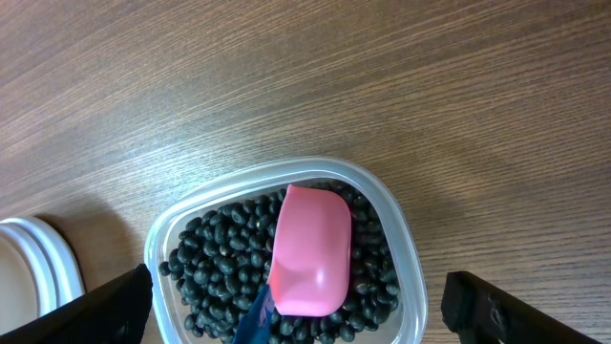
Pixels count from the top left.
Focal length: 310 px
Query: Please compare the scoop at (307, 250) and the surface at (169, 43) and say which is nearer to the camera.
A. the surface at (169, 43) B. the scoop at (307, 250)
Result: B.
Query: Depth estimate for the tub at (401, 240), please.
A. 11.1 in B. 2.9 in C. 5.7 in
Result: C.
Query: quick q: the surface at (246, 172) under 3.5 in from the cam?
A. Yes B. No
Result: B.
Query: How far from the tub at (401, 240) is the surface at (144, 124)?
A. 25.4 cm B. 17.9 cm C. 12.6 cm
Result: A.
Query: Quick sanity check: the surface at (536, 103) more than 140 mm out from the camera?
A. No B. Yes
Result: B.
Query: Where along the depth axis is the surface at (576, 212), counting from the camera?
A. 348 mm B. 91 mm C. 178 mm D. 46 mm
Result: C.
